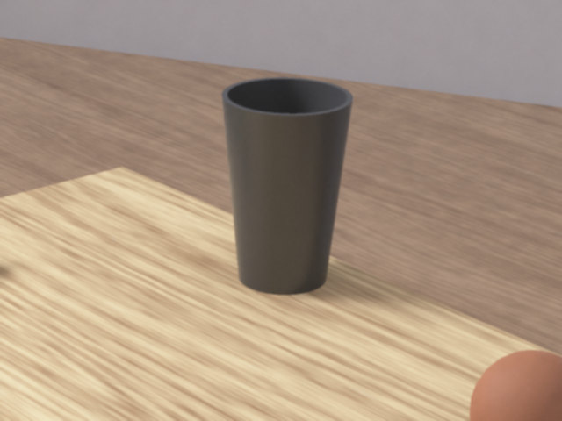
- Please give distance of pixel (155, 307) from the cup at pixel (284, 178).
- 10.2 centimetres
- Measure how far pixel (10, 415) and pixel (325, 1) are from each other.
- 377.0 centimetres
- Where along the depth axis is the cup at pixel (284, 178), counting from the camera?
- 88.4 centimetres
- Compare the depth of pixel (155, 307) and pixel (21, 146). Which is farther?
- Pixel (21, 146)
